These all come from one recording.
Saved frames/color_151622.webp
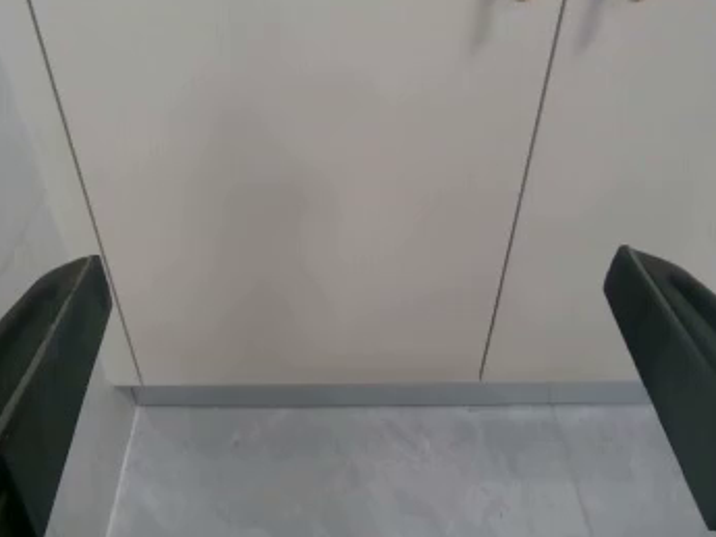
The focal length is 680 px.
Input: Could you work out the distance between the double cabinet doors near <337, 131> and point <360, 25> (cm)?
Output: 8.8 cm
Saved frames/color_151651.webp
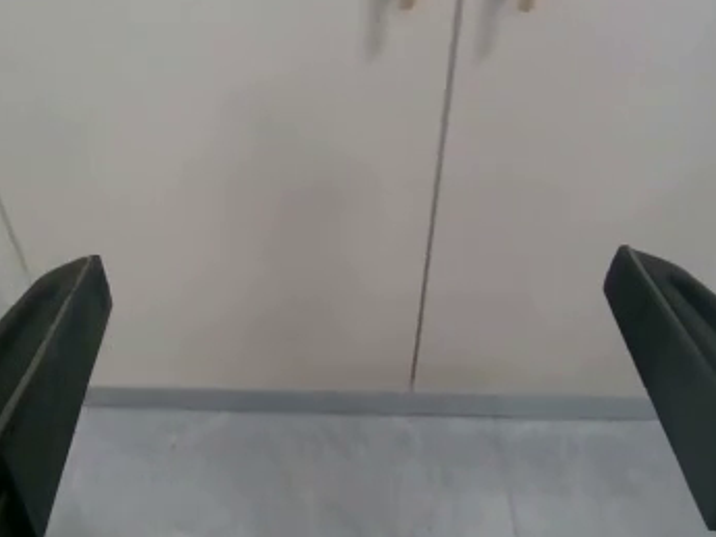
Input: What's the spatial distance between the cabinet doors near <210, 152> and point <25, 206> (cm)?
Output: 17.8 cm
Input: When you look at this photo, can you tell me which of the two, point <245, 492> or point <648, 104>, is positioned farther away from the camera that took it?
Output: Point <245, 492>
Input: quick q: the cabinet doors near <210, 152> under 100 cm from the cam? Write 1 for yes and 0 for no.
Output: 1
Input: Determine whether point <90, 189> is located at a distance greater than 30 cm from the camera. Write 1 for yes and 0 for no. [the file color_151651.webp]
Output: 1
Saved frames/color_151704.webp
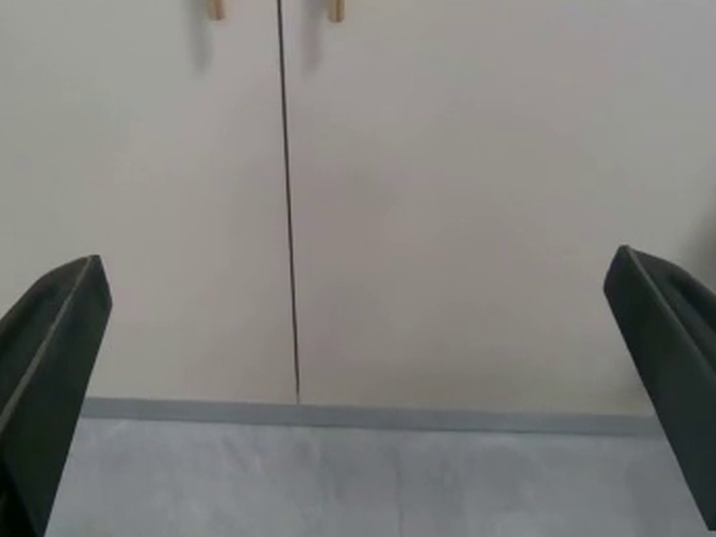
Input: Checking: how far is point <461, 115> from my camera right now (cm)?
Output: 51.8 cm
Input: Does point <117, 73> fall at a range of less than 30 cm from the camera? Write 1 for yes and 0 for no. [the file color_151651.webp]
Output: 0
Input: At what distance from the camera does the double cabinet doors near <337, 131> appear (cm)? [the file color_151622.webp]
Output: 55.9 cm
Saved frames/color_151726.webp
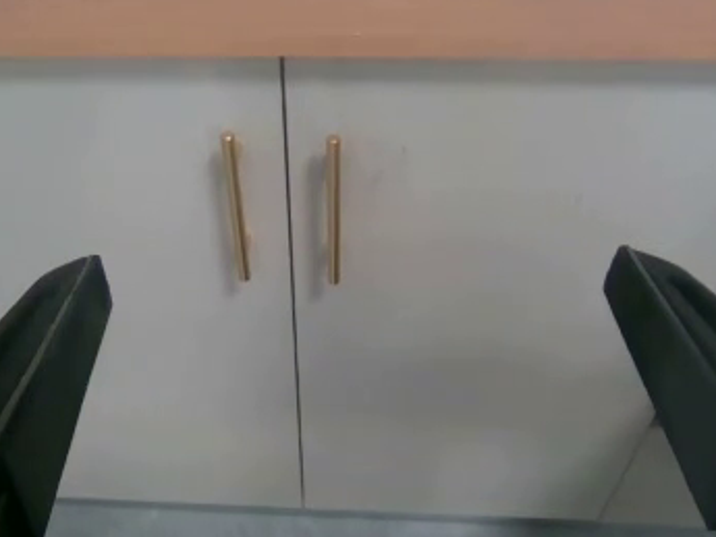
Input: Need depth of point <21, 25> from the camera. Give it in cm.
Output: 46.5 cm
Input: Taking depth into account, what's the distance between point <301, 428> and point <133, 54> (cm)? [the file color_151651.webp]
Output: 49.9 cm
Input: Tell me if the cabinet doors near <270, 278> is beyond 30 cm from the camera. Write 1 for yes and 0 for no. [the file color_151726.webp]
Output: 1
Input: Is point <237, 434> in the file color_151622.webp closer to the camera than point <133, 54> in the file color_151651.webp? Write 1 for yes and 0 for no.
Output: 0
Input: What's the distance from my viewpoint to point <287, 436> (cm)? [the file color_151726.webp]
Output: 78.1 cm
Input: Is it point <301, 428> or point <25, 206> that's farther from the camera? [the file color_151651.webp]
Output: Point <301, 428>
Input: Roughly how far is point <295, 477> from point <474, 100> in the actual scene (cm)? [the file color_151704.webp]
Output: 48.3 cm
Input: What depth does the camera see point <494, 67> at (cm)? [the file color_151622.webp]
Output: 53.8 cm
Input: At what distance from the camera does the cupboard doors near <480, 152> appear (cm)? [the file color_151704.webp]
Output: 54.0 cm
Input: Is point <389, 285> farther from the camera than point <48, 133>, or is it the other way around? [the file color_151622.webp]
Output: Point <389, 285>
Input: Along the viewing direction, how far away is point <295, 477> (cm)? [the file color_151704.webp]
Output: 77.5 cm
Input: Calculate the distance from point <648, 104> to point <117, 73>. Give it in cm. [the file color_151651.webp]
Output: 41.4 cm
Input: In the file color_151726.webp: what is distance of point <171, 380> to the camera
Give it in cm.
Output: 70.7 cm
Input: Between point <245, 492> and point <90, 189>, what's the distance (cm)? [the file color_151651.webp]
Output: 39.7 cm
